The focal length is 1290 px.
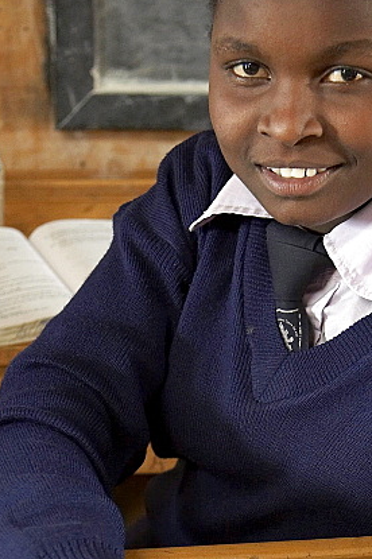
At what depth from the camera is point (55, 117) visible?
2266 millimetres

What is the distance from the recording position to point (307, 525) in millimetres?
1137

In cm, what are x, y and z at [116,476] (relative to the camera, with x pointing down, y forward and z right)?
(18, 118, -6)

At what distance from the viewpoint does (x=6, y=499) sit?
973 mm

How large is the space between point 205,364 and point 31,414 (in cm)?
18

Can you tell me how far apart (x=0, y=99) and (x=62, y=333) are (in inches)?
45.6

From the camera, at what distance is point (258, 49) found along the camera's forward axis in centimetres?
101

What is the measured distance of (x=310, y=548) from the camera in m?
0.95

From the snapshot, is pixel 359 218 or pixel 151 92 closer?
pixel 359 218

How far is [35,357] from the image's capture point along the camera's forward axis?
114 cm

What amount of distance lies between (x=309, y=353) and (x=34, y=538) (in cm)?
32

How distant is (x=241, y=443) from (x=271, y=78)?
325mm

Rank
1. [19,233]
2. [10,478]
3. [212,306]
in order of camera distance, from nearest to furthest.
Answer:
[10,478] < [212,306] < [19,233]

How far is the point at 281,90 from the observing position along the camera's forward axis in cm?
102

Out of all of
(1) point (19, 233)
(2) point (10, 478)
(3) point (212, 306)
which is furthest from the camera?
(1) point (19, 233)

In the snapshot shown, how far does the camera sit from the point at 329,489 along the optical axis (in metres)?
1.11

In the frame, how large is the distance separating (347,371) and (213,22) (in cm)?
31

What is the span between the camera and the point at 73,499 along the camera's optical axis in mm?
965

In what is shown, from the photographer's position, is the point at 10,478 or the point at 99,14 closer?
the point at 10,478

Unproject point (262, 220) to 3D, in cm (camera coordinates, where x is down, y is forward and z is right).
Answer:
(-5, 119, 7)

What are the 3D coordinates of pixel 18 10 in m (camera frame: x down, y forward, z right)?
(-0.45, 2.21, -0.28)

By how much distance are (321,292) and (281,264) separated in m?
0.04

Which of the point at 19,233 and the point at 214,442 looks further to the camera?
the point at 19,233
